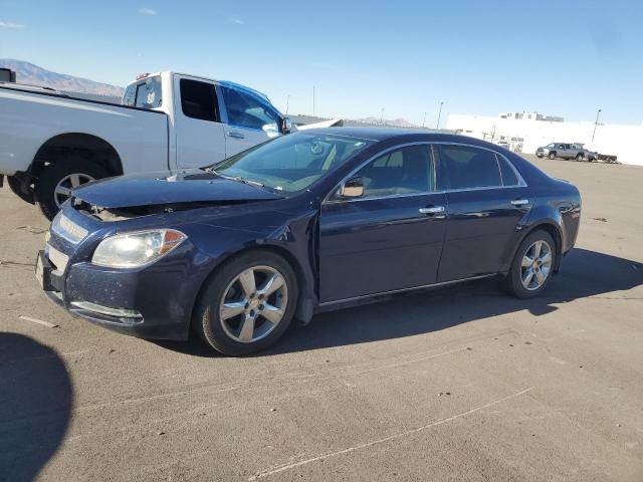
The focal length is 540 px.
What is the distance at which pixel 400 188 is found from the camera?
4488 mm

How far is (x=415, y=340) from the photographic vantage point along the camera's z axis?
4.30m

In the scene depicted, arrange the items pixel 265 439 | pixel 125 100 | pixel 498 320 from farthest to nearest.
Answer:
1. pixel 125 100
2. pixel 498 320
3. pixel 265 439

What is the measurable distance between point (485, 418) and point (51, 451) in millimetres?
2365

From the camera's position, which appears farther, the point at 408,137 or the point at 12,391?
the point at 408,137

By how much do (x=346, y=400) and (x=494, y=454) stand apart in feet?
2.93

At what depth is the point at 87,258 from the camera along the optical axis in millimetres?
3391

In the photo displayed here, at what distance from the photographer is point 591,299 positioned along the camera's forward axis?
588 centimetres

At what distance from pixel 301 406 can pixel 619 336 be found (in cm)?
322

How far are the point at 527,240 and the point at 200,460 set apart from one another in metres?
4.04

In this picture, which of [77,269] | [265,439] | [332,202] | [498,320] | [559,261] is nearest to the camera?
[265,439]

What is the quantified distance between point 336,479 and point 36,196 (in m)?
5.23

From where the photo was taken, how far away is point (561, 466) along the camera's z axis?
2.84m

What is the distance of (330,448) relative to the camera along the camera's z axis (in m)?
2.80

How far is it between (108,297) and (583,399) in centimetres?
314

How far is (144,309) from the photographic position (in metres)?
3.34

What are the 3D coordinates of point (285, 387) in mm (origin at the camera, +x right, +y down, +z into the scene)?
(-223, 915, 3398)

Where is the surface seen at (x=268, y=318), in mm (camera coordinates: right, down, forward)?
(-370, 547, 3811)

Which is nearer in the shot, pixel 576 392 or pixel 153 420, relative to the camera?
pixel 153 420

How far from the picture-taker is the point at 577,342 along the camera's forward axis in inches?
180

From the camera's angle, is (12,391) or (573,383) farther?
(573,383)

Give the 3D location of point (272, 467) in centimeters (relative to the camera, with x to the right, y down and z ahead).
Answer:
(-23, 109, 262)

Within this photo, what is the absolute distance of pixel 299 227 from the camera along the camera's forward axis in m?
3.83
